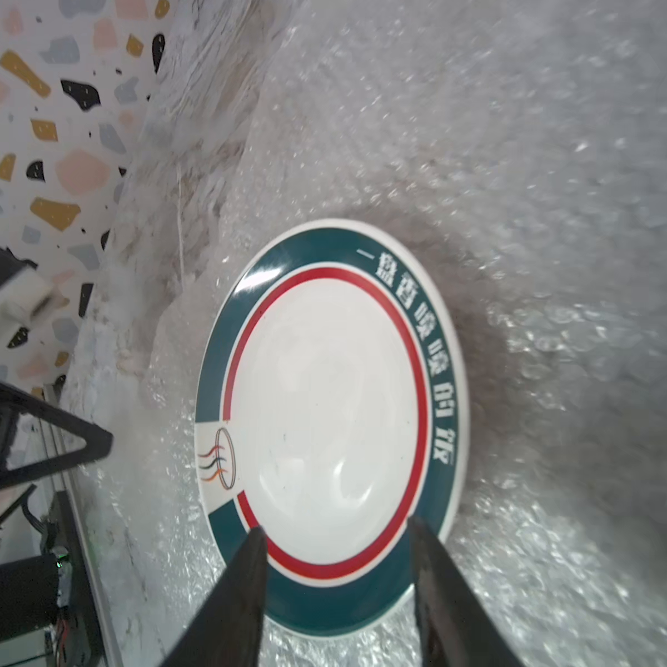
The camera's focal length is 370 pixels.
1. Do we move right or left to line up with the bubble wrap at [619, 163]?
right
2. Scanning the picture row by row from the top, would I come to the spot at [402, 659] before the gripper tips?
no
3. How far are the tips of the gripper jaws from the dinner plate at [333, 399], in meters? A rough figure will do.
0.09
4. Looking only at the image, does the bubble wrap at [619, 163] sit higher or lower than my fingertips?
higher
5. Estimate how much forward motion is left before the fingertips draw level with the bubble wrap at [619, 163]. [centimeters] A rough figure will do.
8
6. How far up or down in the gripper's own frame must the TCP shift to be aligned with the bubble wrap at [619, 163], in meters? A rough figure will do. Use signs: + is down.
-0.08
